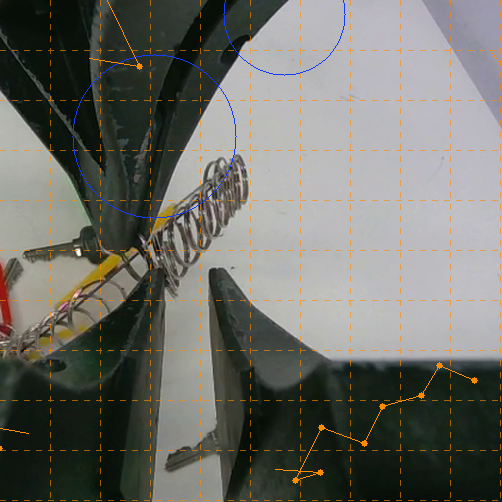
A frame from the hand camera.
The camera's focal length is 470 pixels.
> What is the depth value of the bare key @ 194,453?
9.0 in.
